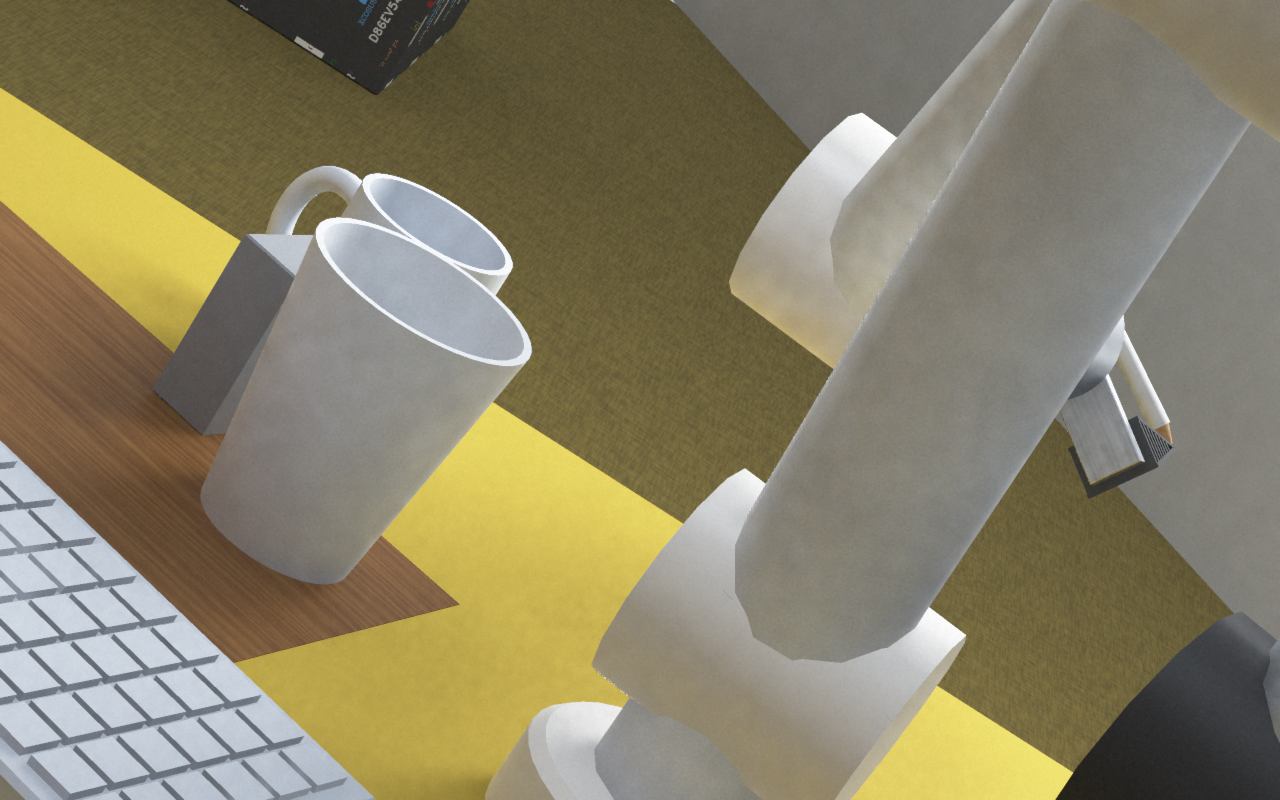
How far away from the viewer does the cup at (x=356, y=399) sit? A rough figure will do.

1.0 m

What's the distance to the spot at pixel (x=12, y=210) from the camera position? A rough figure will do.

1.2 m

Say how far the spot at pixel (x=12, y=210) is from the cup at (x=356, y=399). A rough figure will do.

0.2 m

